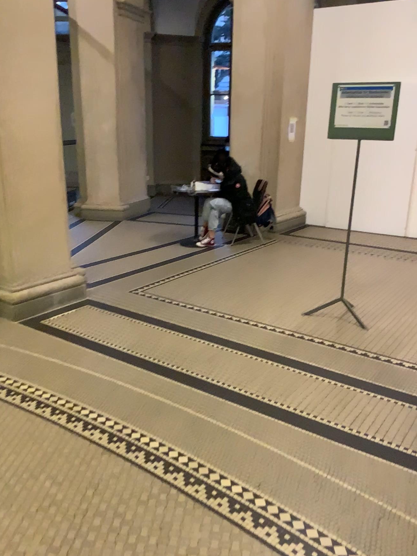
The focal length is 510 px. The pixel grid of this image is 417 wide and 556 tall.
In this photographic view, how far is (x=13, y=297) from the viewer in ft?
13.5

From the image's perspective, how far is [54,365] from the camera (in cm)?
330

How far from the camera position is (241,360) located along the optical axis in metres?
3.41

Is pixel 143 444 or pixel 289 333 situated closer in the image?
pixel 143 444

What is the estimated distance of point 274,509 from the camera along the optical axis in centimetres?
208

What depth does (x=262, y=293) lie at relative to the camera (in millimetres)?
4722

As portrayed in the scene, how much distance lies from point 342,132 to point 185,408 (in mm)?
2386

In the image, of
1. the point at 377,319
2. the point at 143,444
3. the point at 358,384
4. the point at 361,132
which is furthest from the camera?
the point at 377,319

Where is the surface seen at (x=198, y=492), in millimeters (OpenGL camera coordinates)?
(-44, -914, -2166)

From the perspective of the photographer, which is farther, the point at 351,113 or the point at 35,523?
the point at 351,113

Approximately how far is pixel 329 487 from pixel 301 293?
8.77 feet

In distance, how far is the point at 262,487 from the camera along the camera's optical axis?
7.23 ft

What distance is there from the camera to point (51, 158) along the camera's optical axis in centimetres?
411

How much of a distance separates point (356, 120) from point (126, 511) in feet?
10.1

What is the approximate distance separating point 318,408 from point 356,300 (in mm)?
1982

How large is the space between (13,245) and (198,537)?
2859 mm

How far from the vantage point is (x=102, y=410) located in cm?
278

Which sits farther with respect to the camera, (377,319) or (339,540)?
(377,319)

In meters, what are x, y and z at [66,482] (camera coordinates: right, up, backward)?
(-0.62, -0.89, -2.22)

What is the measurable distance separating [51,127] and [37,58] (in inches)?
20.1

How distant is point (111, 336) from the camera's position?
12.3ft

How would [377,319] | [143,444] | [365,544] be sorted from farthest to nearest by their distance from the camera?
[377,319], [143,444], [365,544]

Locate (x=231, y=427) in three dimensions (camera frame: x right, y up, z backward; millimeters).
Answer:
(121, -781, -2651)
